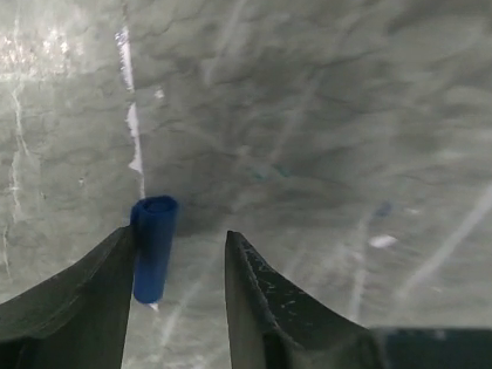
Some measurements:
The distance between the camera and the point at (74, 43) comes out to 0.118 meters.
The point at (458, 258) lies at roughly 0.181 meters from the camera.
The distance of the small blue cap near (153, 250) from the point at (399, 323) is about 0.112 meters.
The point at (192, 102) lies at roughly 0.132 meters from the camera.
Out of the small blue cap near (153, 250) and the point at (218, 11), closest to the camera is the point at (218, 11).
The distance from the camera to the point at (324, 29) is 0.126 meters.
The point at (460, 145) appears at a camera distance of 0.152 meters.
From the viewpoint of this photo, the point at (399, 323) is 0.198 meters away.
